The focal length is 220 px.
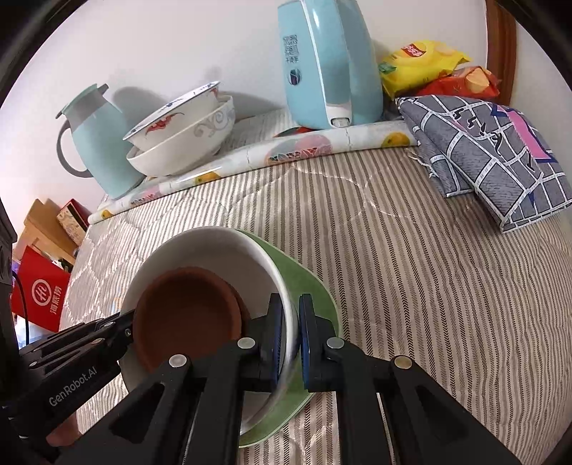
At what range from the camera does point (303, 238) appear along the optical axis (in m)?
0.201

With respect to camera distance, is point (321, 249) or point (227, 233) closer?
point (227, 233)

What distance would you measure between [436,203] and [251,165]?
217 millimetres

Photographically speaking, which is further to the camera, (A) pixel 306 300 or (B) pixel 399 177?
(B) pixel 399 177

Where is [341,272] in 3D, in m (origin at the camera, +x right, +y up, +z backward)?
(0.042, -0.024, -0.176)

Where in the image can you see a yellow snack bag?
(418, 60)

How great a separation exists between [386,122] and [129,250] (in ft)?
1.289

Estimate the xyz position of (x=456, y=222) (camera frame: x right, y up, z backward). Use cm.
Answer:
(16.4, 2.1, -17.2)

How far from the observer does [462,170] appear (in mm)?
155

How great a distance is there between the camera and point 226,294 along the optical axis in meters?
0.113

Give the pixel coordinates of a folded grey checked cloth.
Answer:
(493, 151)

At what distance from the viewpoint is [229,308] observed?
11.1 cm

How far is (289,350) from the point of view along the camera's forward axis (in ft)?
0.262

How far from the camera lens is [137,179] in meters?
0.343

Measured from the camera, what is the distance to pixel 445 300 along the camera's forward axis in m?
0.140

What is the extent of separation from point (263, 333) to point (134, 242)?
11.19 inches

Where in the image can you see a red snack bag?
(461, 83)

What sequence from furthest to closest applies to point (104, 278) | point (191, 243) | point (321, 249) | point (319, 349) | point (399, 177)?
point (104, 278), point (399, 177), point (321, 249), point (191, 243), point (319, 349)

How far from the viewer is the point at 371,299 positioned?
15.8cm

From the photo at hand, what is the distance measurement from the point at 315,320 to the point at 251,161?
8.61 inches
